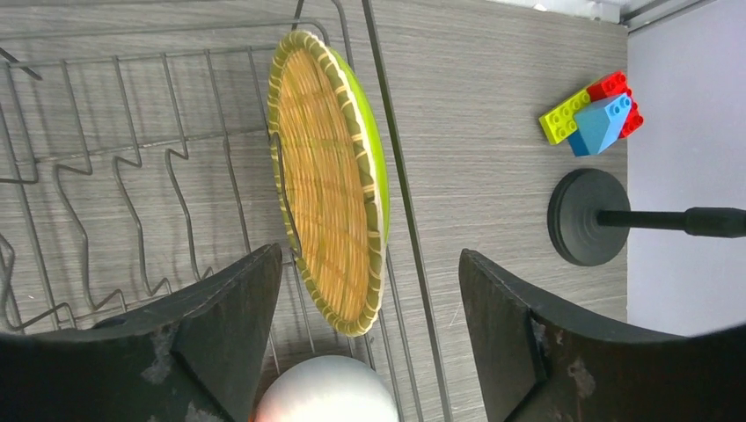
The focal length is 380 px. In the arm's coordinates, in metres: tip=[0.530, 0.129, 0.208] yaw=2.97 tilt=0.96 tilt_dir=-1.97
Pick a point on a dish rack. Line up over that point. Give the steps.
Dish rack: pixel (133, 127)
Where the gripper would land: (315, 242)
Offset right in the picture ≈ -0.130 m
Offset up in the picture ≈ 0.084 m
Picture right, in the arm's axes = (cos(yaw), sin(yaw)) = (cos(2.97), sin(2.97)) = (-0.985, 0.171)
Picture up, in the arm's axes = (-sin(yaw), cos(yaw)) = (-0.171, -0.985)
Move = offset right * picture right + offset up * picture up = -0.130 * (-0.985, 0.171) + 0.084 * (-0.171, -0.985) = (0.114, -0.105) m
Goal = tip + move = (0.530, 0.129) + (0.114, -0.105) = (0.644, 0.024) m
Distance to move = sqrt(0.114^2 + (-0.105)^2) = 0.155 m
Lined up already (within 0.02 m)? 0.155 >= 0.02, so no
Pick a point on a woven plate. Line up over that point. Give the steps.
Woven plate: pixel (348, 294)
Where the gripper would land: (315, 242)
Offset right in the picture ≈ 0.010 m
Offset up in the picture ≈ -0.028 m
Picture right, in the arm's axes = (cos(yaw), sin(yaw)) = (cos(2.97), sin(2.97)) = (-0.985, 0.171)
Picture up, in the arm's axes = (-sin(yaw), cos(yaw)) = (-0.171, -0.985)
Move = offset right * picture right + offset up * picture up = 0.010 * (-0.985, 0.171) + (-0.028) * (-0.171, -0.985) = (-0.005, 0.029) m
Goal = tip + move = (0.530, 0.129) + (-0.005, 0.029) = (0.525, 0.158) m
Distance to move = sqrt((-0.005)^2 + 0.029^2) = 0.029 m
Lined up already (within 0.02 m)? 0.029 >= 0.02, so no
